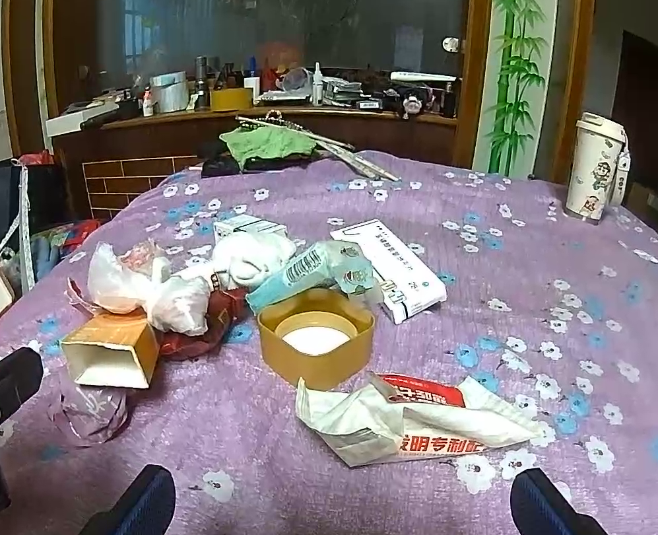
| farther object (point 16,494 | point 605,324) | point 605,324 |
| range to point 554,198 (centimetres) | 67.8 |
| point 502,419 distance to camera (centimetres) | 18.4 |
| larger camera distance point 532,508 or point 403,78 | point 403,78 |
